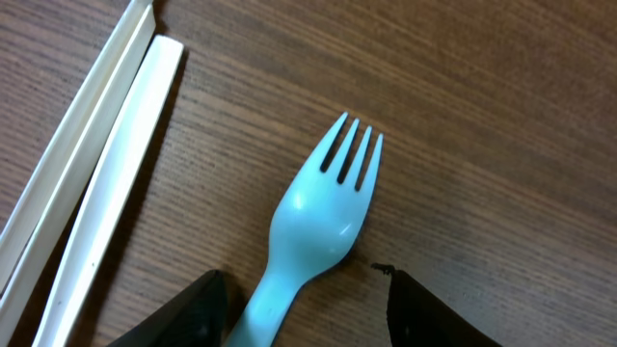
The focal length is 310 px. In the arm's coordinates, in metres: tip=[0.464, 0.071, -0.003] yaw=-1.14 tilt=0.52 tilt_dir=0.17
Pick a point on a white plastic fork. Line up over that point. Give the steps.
White plastic fork: at (322, 208)
Going straight down, the gripper lands at: (303, 280)
Gap right in the image ≈ 0.005 m
Gap up in the image ≈ 0.023 m
Image right, in the arm's axes = (cos(yaw), sin(yaw)) = (cos(-1.14), sin(-1.14)) = (0.418, -0.909)
Image up, in the arm's axes = (-sin(yaw), cos(yaw)) = (0.909, 0.418)
Move = gap right · image right + gap up · image up = 0.005 · (0.418, -0.909) + 0.023 · (0.909, 0.418) = (0.023, 0.005) m
New position = tip + move = (0.464, 0.071) + (0.023, 0.005) = (0.487, 0.076) m
Length of the move = √(0.023² + 0.005²) = 0.024 m
Lined up before the move (within 0.02 m)? 0.024 ≥ 0.02, so no
